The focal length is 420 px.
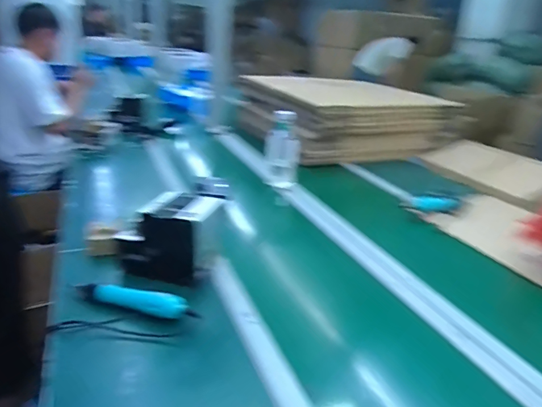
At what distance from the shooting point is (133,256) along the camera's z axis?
33.68 inches

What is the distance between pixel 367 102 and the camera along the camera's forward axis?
2062 millimetres

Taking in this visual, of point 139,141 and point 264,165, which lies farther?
point 139,141

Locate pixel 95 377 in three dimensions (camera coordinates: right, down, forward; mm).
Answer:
(-257, 255, 618)

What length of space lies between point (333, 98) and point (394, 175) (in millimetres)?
602

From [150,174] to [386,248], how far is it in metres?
1.201

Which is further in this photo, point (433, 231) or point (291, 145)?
point (291, 145)

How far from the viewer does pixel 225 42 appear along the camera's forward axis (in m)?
2.250

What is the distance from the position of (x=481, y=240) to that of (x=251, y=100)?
1.397 metres

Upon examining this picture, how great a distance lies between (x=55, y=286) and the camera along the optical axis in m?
0.817

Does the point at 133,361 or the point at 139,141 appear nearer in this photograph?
the point at 133,361

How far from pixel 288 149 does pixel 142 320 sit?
81.2 cm

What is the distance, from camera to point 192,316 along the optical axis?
28.59 inches

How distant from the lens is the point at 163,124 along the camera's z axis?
2.013 meters

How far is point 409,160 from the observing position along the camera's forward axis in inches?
69.76

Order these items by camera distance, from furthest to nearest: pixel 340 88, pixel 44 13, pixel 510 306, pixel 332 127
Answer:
1. pixel 340 88
2. pixel 44 13
3. pixel 332 127
4. pixel 510 306

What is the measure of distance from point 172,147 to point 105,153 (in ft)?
1.067

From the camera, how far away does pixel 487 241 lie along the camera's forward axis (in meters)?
1.153

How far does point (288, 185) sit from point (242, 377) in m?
0.841

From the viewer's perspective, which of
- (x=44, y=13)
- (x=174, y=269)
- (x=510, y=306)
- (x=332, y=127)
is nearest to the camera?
(x=174, y=269)

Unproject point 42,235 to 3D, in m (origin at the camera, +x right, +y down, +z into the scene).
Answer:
(-0.904, 0.125, 1.665)

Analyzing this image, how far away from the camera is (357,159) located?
165.7cm

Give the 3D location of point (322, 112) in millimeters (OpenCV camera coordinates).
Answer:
(181, -320, 1480)
